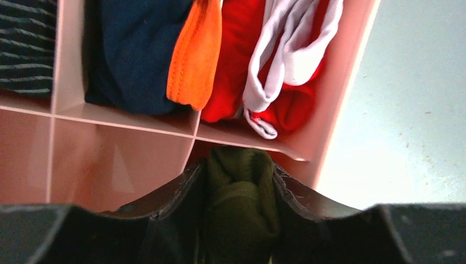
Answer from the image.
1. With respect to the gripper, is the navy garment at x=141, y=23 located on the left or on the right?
Going by the photo, left.
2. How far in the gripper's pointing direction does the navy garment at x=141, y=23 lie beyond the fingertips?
About 14 mm, forward only.
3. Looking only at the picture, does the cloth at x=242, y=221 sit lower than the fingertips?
Yes.
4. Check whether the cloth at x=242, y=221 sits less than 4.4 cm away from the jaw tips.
No.
